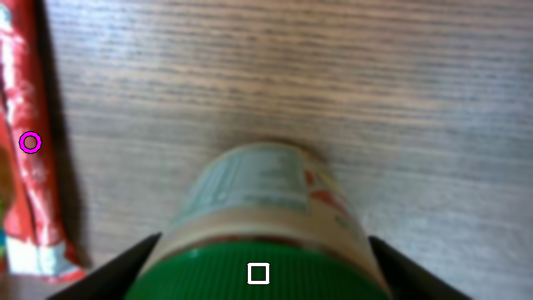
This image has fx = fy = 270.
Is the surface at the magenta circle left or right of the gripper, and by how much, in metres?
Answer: Left 0.093 m
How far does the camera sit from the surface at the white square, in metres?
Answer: 0.052 m
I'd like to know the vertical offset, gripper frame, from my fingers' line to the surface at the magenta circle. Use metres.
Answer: Up 0.029 m
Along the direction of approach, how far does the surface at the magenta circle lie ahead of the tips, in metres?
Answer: 0.025 m
